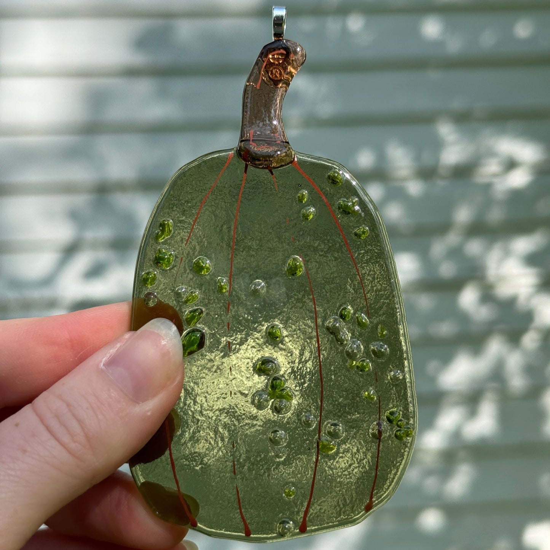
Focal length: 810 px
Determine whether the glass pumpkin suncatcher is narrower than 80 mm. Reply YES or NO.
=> YES
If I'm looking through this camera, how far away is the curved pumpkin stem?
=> 170 mm
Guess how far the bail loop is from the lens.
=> 167 mm
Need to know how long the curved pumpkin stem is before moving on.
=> 27 mm
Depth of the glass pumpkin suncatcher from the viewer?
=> 162 mm
